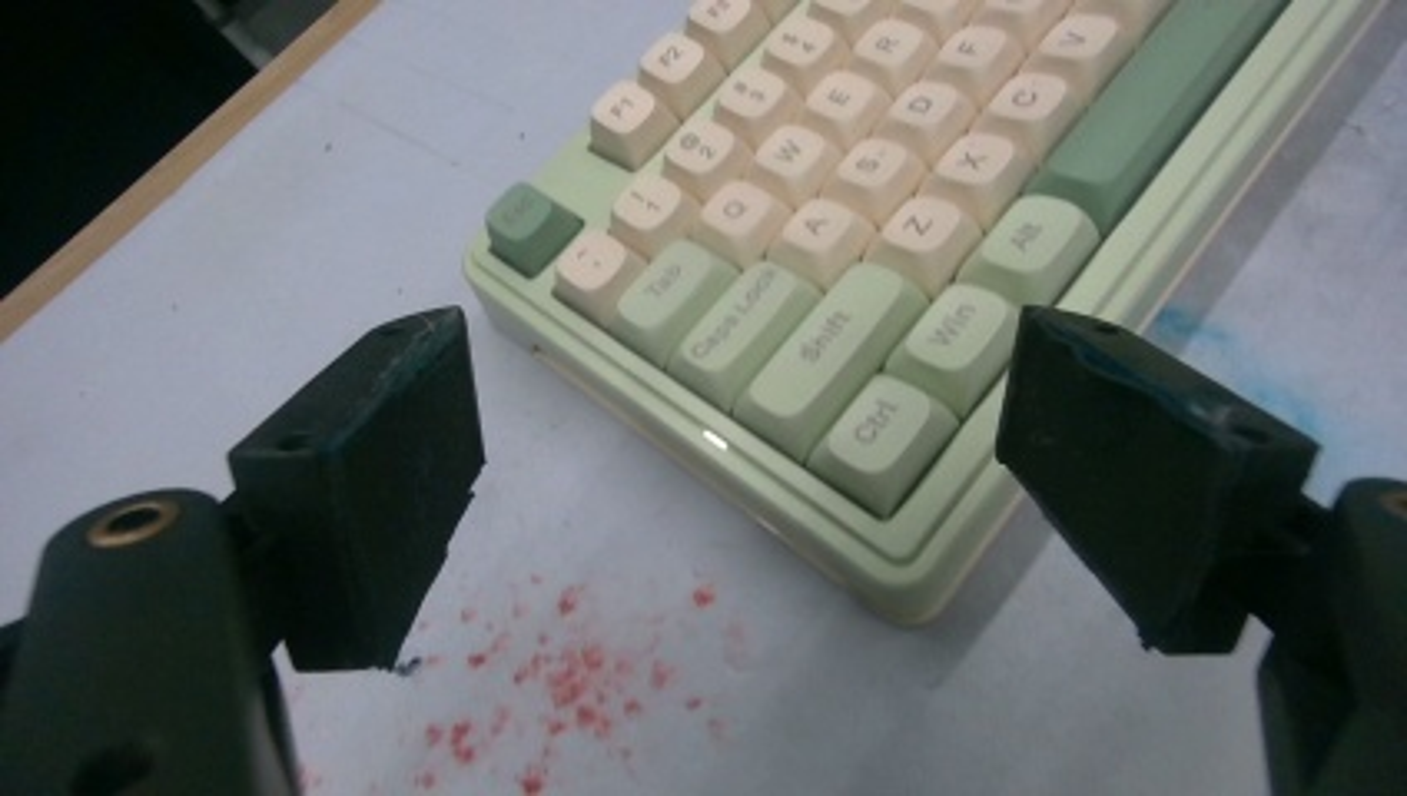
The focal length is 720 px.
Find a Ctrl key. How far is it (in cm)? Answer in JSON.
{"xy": [897, 426], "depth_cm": 12.4}
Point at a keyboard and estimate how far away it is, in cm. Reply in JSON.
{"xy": [861, 174], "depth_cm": 15.3}
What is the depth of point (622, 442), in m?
0.178
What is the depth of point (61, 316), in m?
0.308
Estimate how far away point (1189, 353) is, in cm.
14.2
